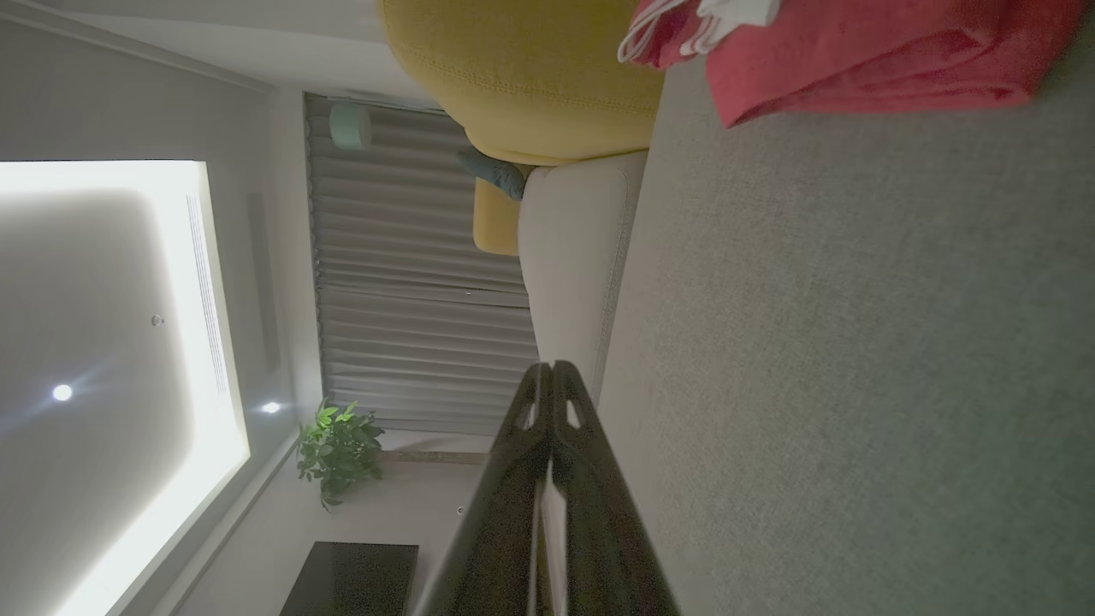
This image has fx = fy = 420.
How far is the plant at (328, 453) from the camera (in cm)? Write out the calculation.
True size ≈ 70.6 cm
Endpoints: (298, 474), (373, 425)
Apparent size = √((373 − 298)² + (474 − 425)²) = 90 px
Depth = focal length × true size ÷ apparent size = 420 × 70.6 ÷ 90 = 329.5 cm
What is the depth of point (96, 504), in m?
2.17
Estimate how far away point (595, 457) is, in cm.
7.4
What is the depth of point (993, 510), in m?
0.10
